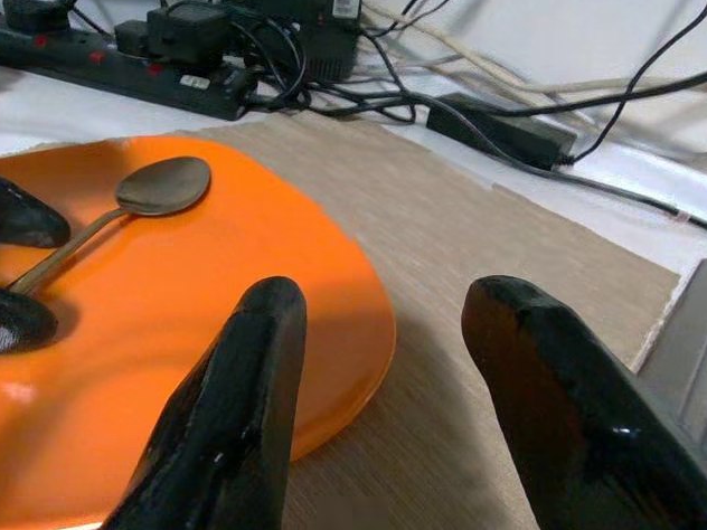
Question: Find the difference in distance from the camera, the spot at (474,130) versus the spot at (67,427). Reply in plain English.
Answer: The gap is 291 mm.

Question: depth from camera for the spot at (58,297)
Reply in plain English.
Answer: That's 171 mm.

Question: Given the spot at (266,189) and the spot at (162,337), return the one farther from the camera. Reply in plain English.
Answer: The spot at (266,189) is deeper.

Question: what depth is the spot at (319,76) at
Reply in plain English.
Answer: I'd estimate 514 mm.

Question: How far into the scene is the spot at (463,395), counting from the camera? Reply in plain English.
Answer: That's 180 mm.

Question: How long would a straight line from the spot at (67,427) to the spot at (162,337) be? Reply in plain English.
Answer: Around 42 mm.

